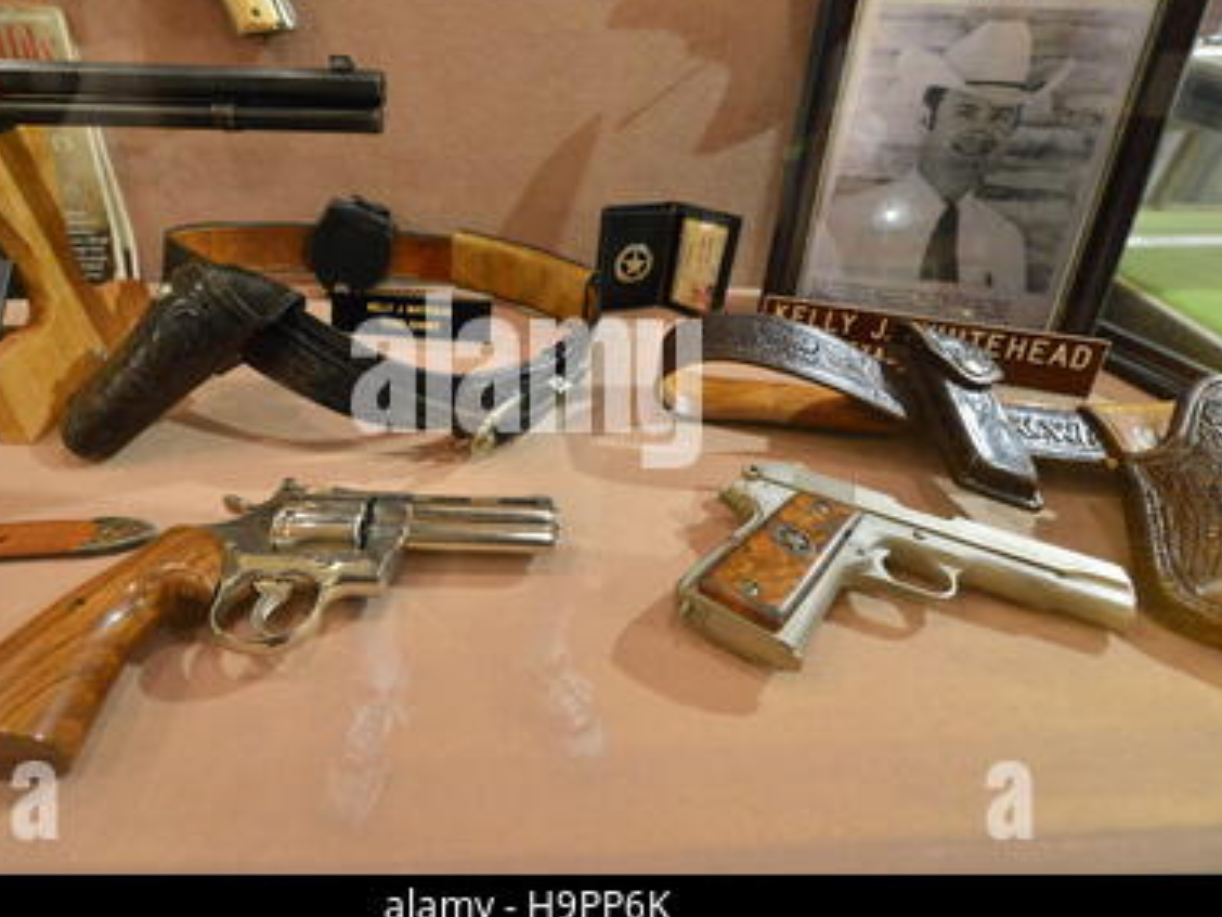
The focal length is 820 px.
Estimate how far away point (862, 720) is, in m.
0.316
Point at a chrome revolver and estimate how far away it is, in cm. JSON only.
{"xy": [186, 586], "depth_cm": 33.1}
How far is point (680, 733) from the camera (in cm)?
30.9
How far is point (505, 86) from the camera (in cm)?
58.5
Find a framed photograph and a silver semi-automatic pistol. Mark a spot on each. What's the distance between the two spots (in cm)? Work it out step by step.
Framed photograph: pixel (986, 125), depth: about 51.5 cm
Silver semi-automatic pistol: pixel (869, 557), depth: about 36.0 cm
Offset in the image plane: about 28.3 cm
Depth offset = 51.5 - 36.0 = 15.5 cm
Straight-line distance = sqrt(offset in the image plane^2 + depth offset^2) = sqrt(28.3^2 + 15.5^2) = 32.3 cm
